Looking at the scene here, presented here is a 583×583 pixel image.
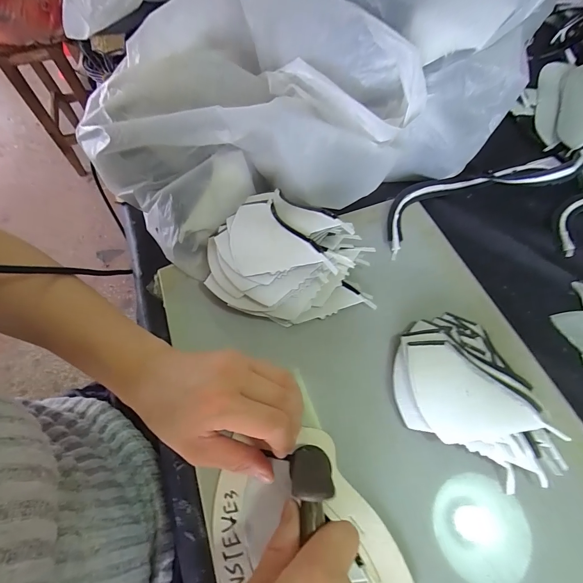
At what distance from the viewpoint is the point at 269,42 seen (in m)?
0.30

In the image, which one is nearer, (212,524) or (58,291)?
(212,524)

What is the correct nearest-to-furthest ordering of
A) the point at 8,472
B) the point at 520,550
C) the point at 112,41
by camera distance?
the point at 8,472
the point at 520,550
the point at 112,41

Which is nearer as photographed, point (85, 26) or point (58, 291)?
point (58, 291)

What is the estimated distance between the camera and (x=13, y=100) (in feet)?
5.28

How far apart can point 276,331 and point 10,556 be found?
202 millimetres

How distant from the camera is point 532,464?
0.23 m

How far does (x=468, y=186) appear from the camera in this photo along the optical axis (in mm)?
391

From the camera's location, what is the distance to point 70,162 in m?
1.33

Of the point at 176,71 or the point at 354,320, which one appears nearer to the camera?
the point at 354,320

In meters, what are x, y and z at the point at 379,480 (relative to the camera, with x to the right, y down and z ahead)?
(0.067, 0.144, 0.247)

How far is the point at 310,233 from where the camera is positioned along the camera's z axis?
26.6 centimetres

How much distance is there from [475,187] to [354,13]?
24.2 cm

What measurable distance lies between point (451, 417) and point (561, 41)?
0.64m

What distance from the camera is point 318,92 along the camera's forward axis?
11.48 inches

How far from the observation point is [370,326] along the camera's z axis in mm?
290

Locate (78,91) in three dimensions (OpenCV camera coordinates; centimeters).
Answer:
(-77.6, -72.8, 117.6)

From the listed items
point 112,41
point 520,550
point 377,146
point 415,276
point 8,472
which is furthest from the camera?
point 112,41

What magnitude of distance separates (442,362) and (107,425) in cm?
32.7

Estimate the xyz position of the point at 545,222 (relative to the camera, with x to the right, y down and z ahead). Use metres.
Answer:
(0.283, -0.077, 0.360)

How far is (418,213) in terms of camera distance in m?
0.35

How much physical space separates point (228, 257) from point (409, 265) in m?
0.18

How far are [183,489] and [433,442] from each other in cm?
19.4
